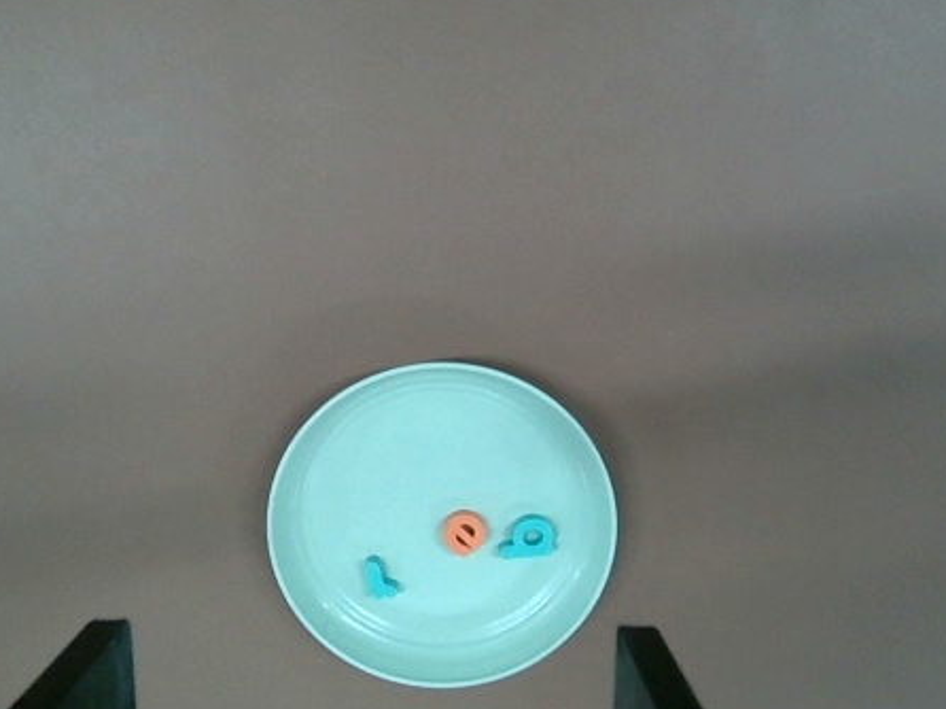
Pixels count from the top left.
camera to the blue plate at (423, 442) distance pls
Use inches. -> 18.6 in
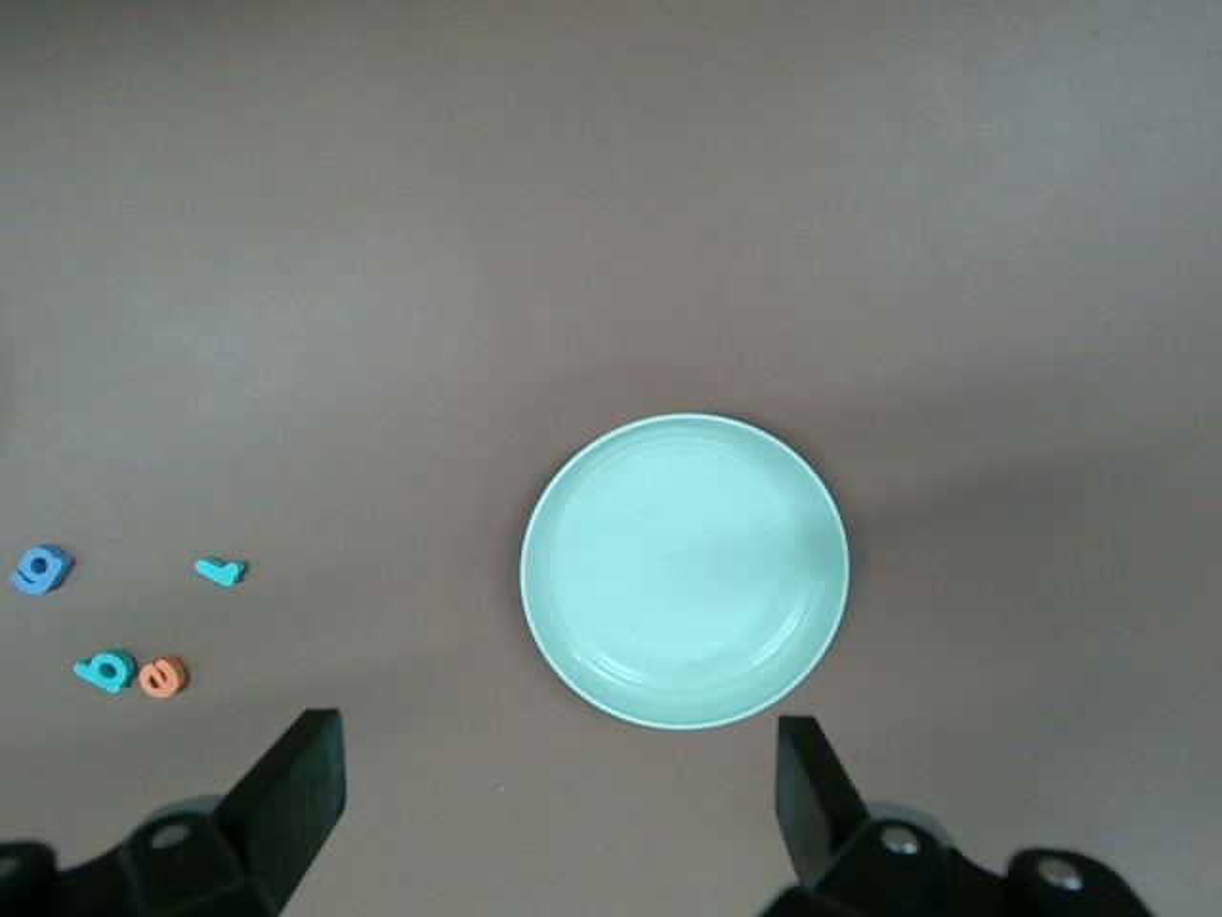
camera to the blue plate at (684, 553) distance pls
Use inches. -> 18.2 in
